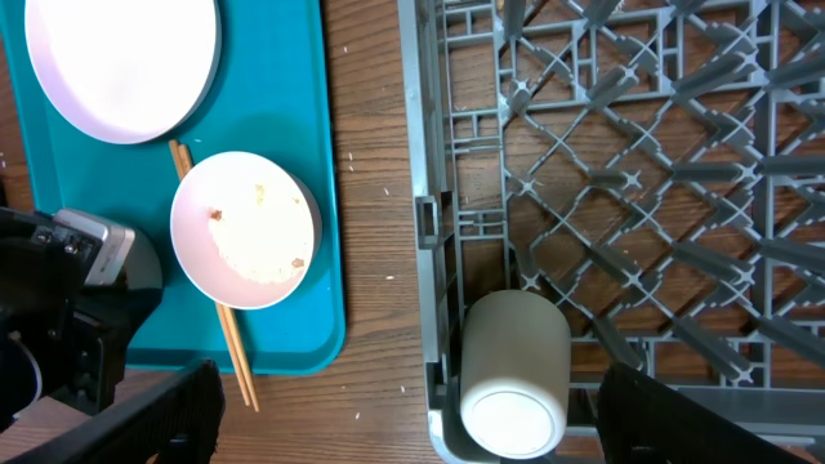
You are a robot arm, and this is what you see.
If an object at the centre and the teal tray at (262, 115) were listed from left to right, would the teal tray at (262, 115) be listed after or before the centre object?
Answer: before
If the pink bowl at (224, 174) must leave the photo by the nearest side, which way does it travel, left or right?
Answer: left
